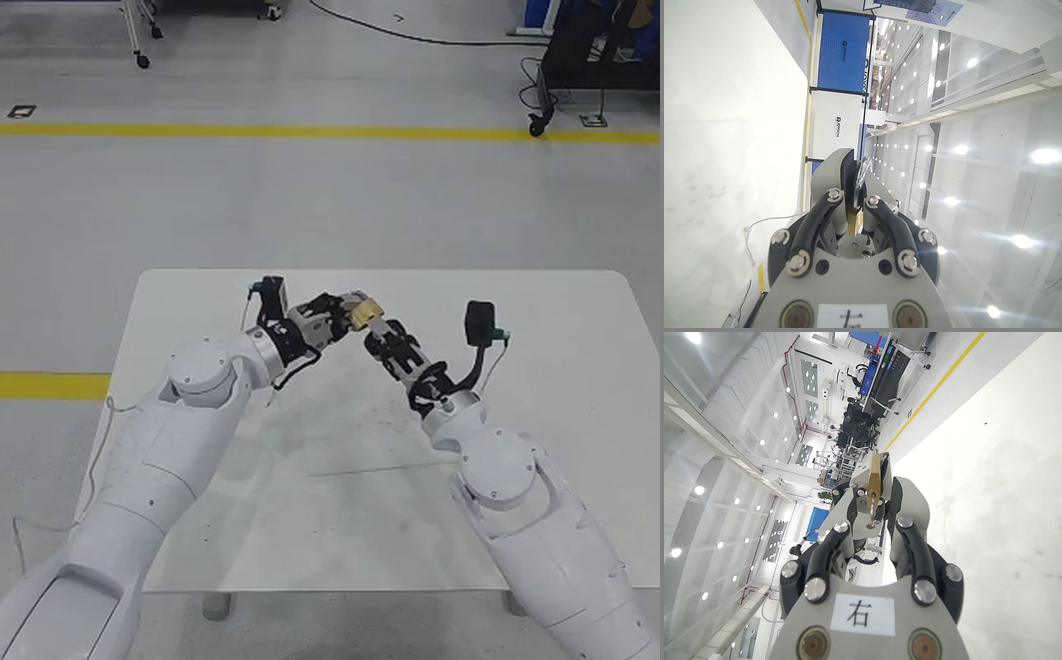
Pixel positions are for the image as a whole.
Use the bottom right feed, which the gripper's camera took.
Point x=955, y=539 or point x=1002, y=439: which one is farther away from the camera?
point x=955, y=539

Point x=741, y=501 or point x=762, y=366: which one is farther away from the camera?
point x=741, y=501

Point x=710, y=510 or point x=930, y=376: which one is farther away from the camera?
point x=710, y=510

Please compute the straight-line distance between point x=710, y=510 and point x=726, y=388. Measure in feet. Leave out the unit.
9.1

Straight-line distance, point x=930, y=376 to point x=955, y=539 (feet)? Leave out the unit.
8.3

distance camera point x=726, y=388
Measure in feet. Leave out the unit.
9.1

